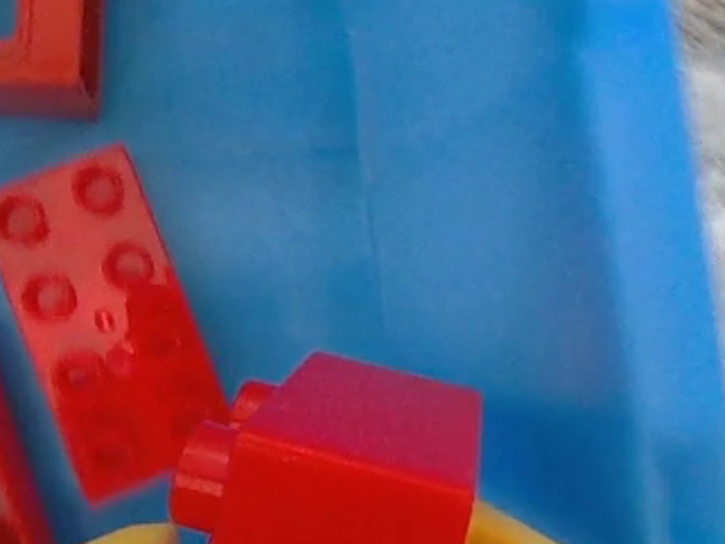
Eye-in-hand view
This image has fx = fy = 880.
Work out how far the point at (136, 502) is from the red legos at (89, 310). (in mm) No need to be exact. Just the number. 45
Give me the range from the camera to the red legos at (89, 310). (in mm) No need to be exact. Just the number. 166
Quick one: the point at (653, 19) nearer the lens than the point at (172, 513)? no
